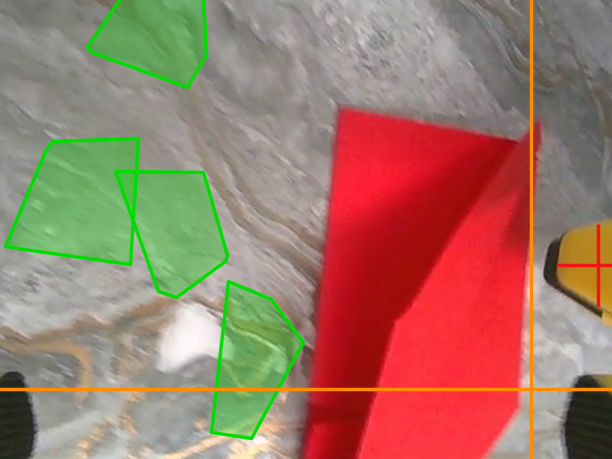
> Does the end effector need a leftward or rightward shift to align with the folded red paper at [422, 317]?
My answer: right.
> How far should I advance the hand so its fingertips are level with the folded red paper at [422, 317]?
It's 3.0 in.
